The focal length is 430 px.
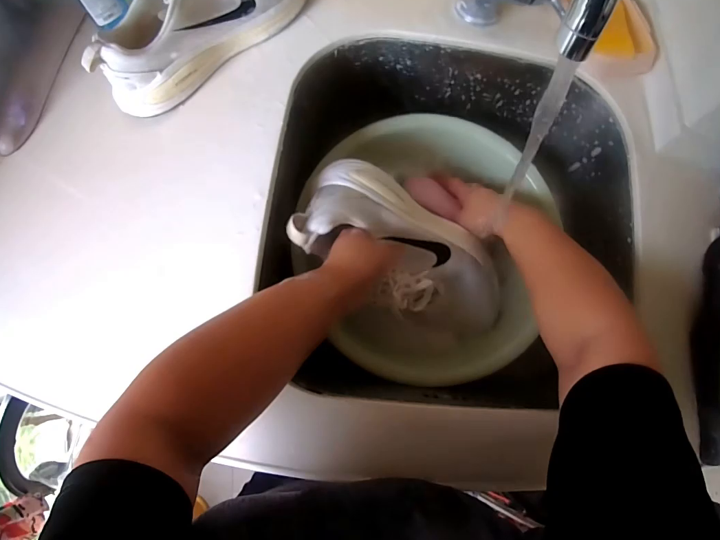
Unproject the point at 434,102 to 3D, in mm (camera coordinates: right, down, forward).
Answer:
(101, -231, 546)

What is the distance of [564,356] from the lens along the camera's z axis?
1.039ft

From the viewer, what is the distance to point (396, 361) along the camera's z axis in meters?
0.473

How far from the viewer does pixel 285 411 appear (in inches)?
14.29

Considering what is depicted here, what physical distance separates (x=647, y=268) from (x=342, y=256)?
315mm

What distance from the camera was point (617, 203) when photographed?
0.427 meters

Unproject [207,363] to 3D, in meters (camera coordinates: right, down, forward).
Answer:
(-0.103, 0.063, 0.267)

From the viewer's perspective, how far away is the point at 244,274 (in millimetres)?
375

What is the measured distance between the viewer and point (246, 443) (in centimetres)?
35.7

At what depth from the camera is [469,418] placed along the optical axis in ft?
1.139

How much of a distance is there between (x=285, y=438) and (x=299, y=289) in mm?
139

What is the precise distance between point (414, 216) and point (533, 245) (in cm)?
13.6

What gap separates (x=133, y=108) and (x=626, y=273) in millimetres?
560

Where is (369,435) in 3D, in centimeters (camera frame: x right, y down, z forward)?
(0.7, 14.4, 34.9)

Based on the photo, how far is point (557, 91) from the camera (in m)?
0.224

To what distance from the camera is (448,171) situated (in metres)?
0.554
